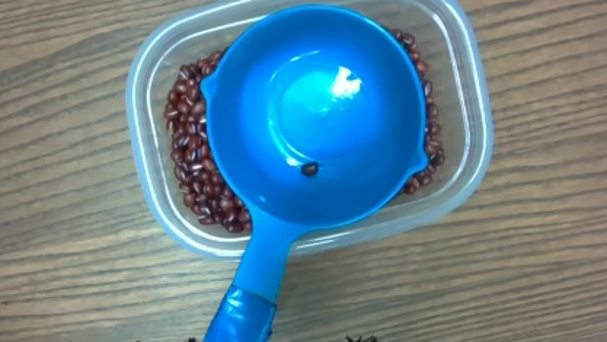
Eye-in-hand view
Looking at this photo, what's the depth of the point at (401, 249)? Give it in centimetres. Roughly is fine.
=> 29 centimetres from the camera.
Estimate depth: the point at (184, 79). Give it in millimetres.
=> Approximately 230 millimetres.
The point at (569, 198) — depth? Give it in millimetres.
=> Roughly 295 millimetres from the viewpoint.
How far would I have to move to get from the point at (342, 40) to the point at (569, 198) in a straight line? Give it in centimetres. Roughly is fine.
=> About 19 centimetres.
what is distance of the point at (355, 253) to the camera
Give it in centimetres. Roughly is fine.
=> I'd say 29 centimetres.
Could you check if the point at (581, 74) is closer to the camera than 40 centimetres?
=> yes
